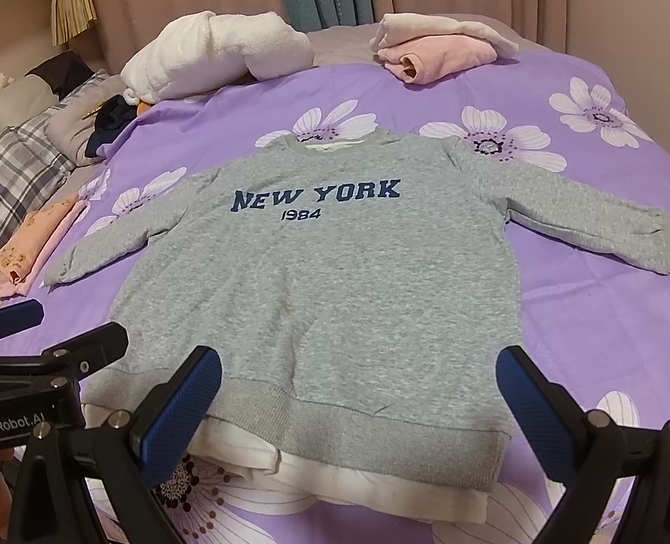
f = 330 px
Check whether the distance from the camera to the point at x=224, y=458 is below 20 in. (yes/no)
yes
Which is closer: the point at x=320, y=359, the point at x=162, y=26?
point at x=320, y=359
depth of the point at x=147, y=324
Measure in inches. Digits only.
11.8
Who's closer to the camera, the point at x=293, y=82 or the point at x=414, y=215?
point at x=414, y=215
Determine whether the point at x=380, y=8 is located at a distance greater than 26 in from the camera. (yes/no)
yes
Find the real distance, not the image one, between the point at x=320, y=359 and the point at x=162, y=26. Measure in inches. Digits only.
67.3
